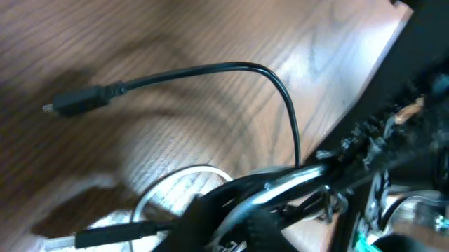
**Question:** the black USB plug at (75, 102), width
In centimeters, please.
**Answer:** 1.1 centimeters.

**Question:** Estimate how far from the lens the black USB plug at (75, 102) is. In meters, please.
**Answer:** 0.107 meters.

